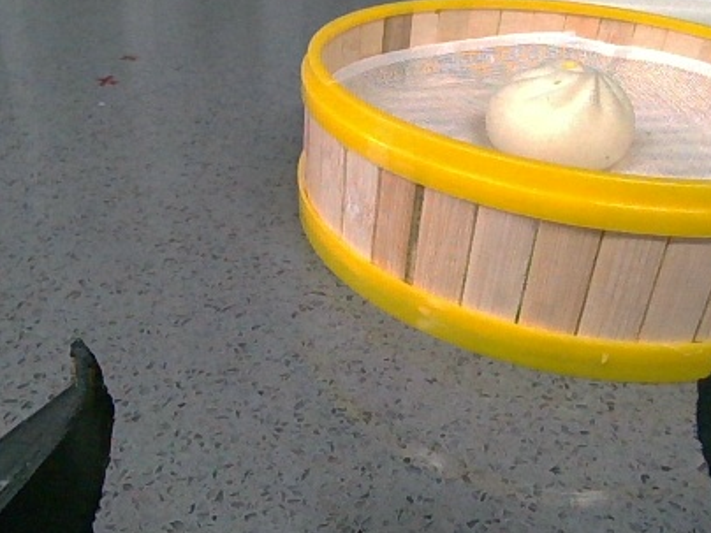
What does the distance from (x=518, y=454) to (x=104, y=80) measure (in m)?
0.34

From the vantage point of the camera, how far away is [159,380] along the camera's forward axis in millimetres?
207

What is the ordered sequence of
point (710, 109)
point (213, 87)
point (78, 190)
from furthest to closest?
point (213, 87)
point (710, 109)
point (78, 190)

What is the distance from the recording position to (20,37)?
1.618 feet

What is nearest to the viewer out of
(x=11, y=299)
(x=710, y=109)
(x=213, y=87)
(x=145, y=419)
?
(x=145, y=419)

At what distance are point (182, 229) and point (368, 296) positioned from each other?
0.281 ft

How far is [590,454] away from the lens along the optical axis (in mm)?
194

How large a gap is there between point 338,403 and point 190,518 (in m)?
0.05

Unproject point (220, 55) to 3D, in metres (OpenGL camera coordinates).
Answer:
(-0.093, 0.146, -0.479)

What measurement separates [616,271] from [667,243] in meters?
0.01

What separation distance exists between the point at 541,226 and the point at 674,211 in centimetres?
3.5

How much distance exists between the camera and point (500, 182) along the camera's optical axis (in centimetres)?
19.5

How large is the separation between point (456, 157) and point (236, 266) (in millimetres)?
99

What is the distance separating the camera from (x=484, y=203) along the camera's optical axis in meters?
0.20

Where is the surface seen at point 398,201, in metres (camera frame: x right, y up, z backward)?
(0.013, 0.020, -0.218)

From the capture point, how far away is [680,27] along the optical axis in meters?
0.35

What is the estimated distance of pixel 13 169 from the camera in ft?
1.03

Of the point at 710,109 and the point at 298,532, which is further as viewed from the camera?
the point at 710,109

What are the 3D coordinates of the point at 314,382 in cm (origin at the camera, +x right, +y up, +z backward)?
(-1.2, -3.5, -21.1)

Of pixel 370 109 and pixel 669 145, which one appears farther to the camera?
pixel 669 145

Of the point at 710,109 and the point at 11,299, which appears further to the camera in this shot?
the point at 710,109

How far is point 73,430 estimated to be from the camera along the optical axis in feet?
0.28

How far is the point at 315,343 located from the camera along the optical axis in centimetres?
22.6
